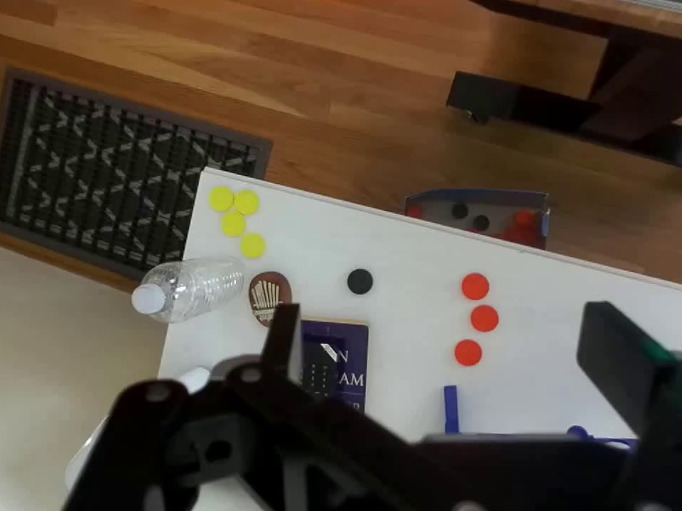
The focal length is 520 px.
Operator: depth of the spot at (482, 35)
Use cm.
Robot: Its depth is about 119.6 centimeters.
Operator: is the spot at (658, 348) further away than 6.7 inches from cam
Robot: No
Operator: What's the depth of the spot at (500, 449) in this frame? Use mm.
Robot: Its depth is about 94 millimeters.
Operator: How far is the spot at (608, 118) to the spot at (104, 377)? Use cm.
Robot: The distance is about 105.1 centimeters.
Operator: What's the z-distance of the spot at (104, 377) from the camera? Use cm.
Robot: The depth is 100.6 centimeters.
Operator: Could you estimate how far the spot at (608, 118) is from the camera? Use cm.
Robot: Maybe 92.6 centimeters.
